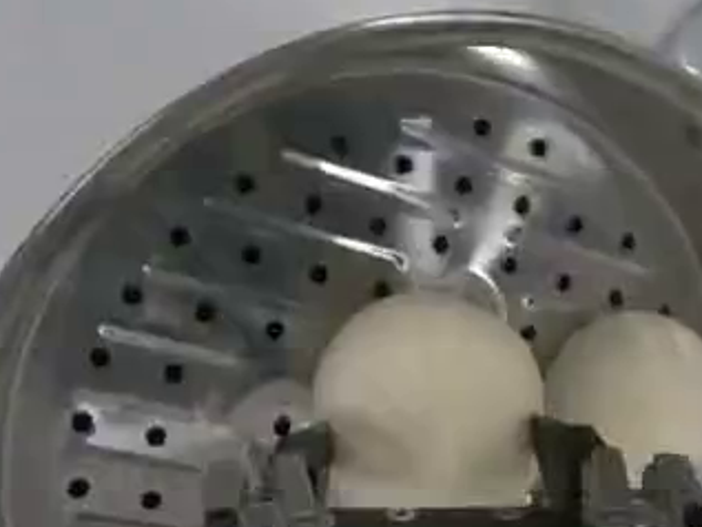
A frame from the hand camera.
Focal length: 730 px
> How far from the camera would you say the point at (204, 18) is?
0.388 meters from the camera.
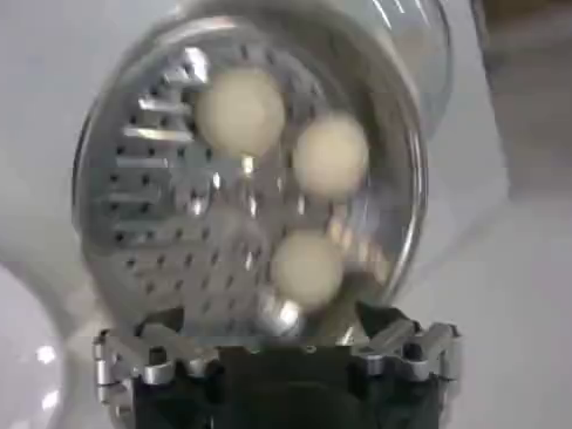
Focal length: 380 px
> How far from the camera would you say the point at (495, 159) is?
0.761 meters from the camera.
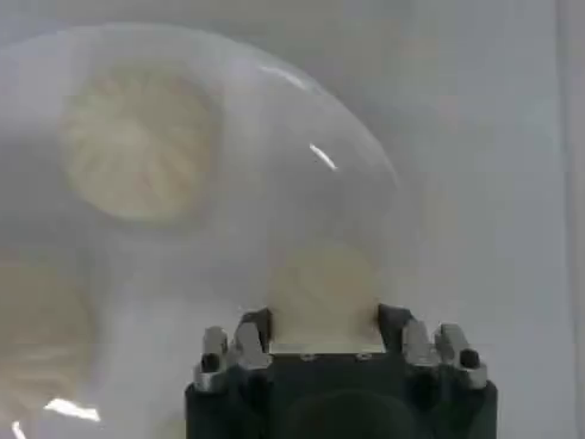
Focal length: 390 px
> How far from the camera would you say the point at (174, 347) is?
0.226 meters from the camera.
